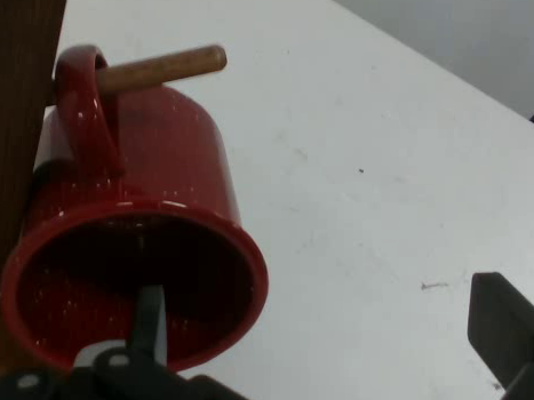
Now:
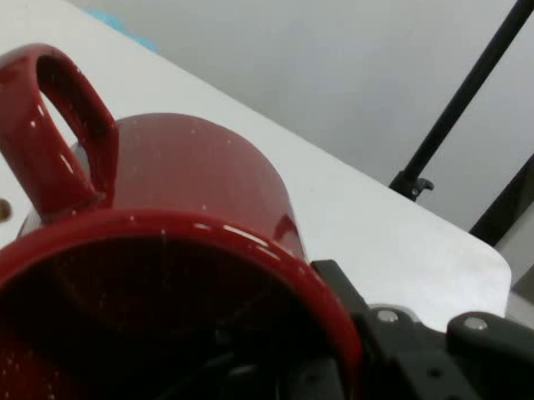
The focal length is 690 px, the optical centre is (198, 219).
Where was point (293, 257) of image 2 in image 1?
moved
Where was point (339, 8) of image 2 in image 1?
out of view
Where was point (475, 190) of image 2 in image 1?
out of view
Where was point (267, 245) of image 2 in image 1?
moved
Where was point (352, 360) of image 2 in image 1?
moved
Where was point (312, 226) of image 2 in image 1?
[459, 153]
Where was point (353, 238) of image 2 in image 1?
[504, 168]
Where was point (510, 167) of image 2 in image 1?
out of view
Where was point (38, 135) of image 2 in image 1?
moved
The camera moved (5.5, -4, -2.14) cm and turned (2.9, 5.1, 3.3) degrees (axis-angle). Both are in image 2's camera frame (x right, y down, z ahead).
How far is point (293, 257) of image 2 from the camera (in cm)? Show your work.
Match in image 1: it moved, so can't triangulate
Estimated depth ≈ 13.5 cm
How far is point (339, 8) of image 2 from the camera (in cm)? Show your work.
Match in image 1: out of view, so can't triangulate
Estimated depth ≈ 100.6 cm
